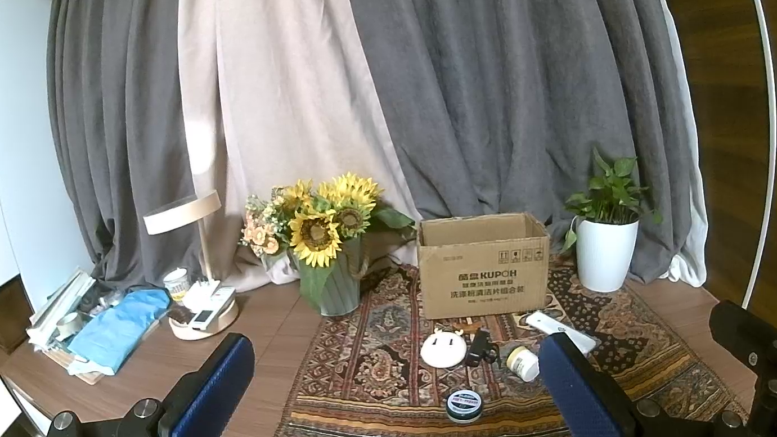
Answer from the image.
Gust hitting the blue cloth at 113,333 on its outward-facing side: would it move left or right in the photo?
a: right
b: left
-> a
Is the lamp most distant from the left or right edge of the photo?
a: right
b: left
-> a
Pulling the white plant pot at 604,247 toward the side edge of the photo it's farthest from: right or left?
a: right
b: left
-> b
